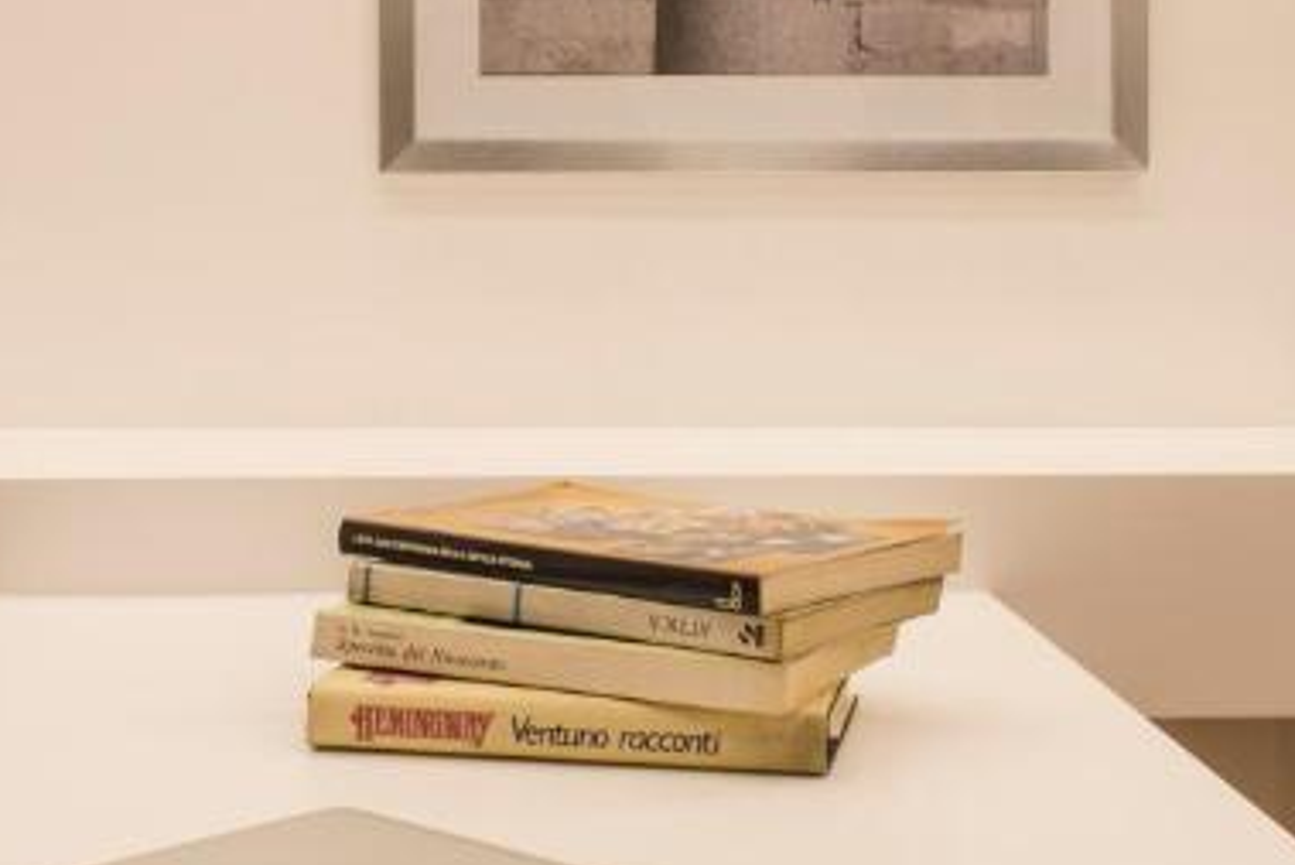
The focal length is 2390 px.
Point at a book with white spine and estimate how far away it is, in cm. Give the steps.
Pixel: (589, 658)
Endpoints: (316, 637), (896, 644)
Size in the image = sqrt((896 - 316)**2 + (644 - 637)**2) = 580 px
Physical size ~ 22.9 cm
Distance from the camera = focal length * physical size / size in the image = 2390 * 22.9 / 580 = 94.4 cm
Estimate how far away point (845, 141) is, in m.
1.381
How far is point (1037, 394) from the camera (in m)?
1.401
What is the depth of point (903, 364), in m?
1.394
